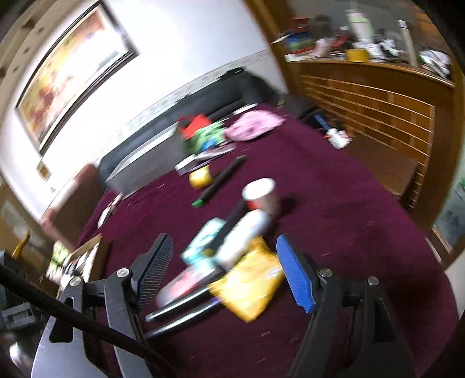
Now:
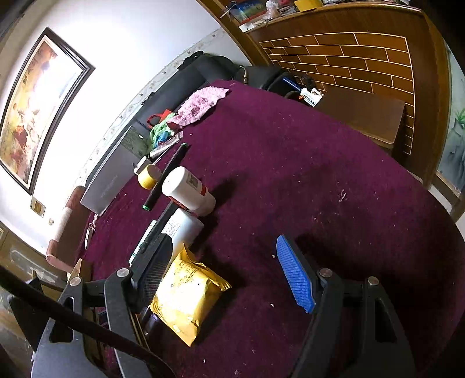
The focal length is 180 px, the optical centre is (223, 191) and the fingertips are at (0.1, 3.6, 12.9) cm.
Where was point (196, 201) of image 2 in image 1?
[273, 208]
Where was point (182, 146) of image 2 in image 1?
[239, 159]
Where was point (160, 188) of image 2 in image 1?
[215, 190]
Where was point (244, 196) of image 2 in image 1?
[303, 212]
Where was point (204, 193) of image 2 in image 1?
[278, 203]
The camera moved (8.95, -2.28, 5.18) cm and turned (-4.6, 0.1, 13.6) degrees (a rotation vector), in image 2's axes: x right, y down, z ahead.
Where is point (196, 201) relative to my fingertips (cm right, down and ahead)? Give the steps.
In image 1: (273, 208)
Lens distortion: small
With the camera's turn undone = (273, 208) rotated by (4.6, -0.1, -13.6) degrees = (273, 181)
Disparity in x = 273 − 196 = 77 px
Pixels from centre = 273 − 223 = 50 px
Depth = (focal length × move right − pixels from centre × move ahead) / disparity = (180 × 8.95 − 50 × 5.18) / 77 = (1611 − 259) / 77 = 1352 / 77 = 17.6 cm
Right of the camera = (x − centre x) × depth / focal length = (196 − 223) × 17.6 / 180 = -2.6 cm
Down from the camera = (y − centre y) × depth / focal length = (201 − 191) × 17.6 / 180 = 1.0 cm
Offset = (right, down, depth) − fingertips = (-2.6, 1.0, 17.6) − (0.1, 3.6, 12.9) = (-2.7, -2.6, 4.7) cm
Between the fingers? no
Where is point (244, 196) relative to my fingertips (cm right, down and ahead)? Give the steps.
In image 1: (303, 212)
Lens distortion: too large to triangulate
Estimated depth ≈ 17.6 cm
Right of the camera = (x − centre x) × depth / focal length = (244 − 223) × 17.6 / 180 = 2.1 cm
Down from the camera = (y − centre y) × depth / focal length = (196 − 191) × 17.6 / 180 = 0.5 cm
Offset = (right, down, depth) − fingertips = (2.1, 0.5, 17.6) − (0.1, 3.6, 12.9) = (2.0, -3.1, 4.7) cm
Between the fingers? no
